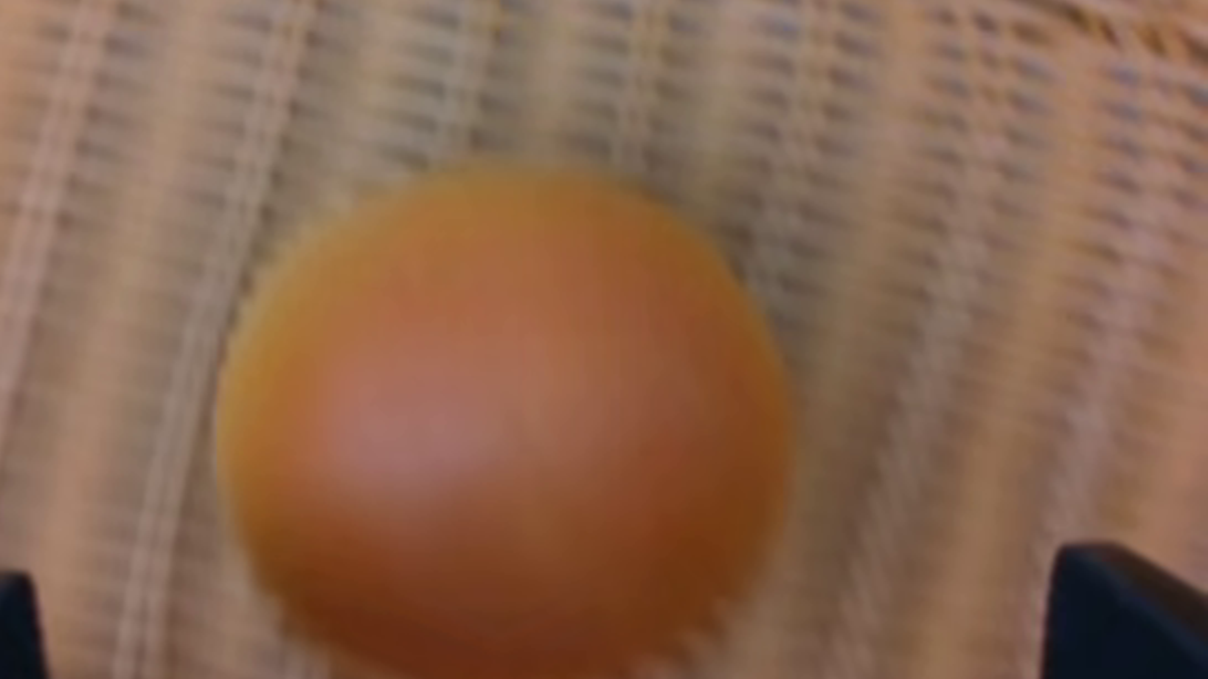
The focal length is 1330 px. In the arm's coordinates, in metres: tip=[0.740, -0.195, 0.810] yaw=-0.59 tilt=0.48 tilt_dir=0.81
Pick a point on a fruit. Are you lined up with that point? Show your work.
Fruit: pixel (501, 423)
Where the gripper would land: (485, 540)
Offset right in the picture ≈ -0.001 m
Offset up in the picture ≈ 0.018 m
Picture right, in the arm's axes = (cos(yaw), sin(yaw)) = (cos(-0.59), sin(-0.59)) = (0.831, -0.556)
Picture up, in the arm's axes = (-sin(yaw), cos(yaw)) = (0.556, 0.831)
Move = offset right × picture right + offset up × picture up = -0.001 × (0.831, -0.556) + 0.018 × (0.556, 0.831) = (0.009, 0.016) m
Goal = tip + move = (0.740, -0.195) + (0.009, 0.016) = (0.749, -0.179) m
Distance to move = √(0.009² + 0.016²) = 0.018 m
Lined up (within 0.02 m)? 0.018 < 0.02, so yes
